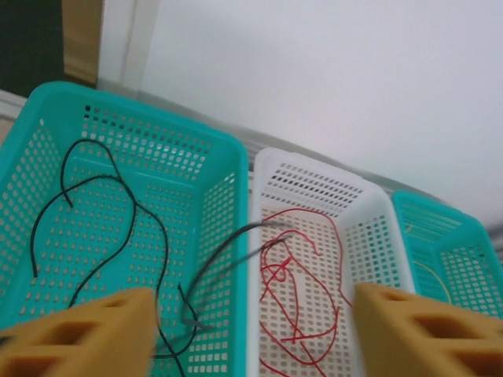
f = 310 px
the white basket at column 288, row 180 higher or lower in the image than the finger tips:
higher
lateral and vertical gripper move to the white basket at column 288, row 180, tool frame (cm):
right: 6, down: 14
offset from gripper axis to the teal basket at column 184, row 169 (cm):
left: 10, down: 11
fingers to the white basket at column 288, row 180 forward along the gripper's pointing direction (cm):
39
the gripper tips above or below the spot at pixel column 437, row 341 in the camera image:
above
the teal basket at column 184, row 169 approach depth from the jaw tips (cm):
36
